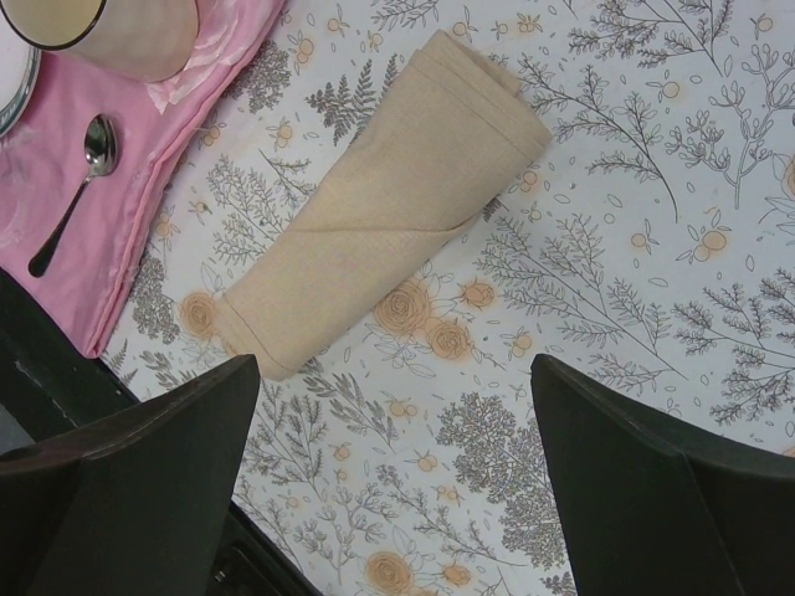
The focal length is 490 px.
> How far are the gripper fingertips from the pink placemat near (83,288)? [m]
The fingertips are 0.383 m from the pink placemat near (83,288).
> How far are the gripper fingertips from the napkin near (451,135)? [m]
The fingertips are 0.195 m from the napkin near (451,135).
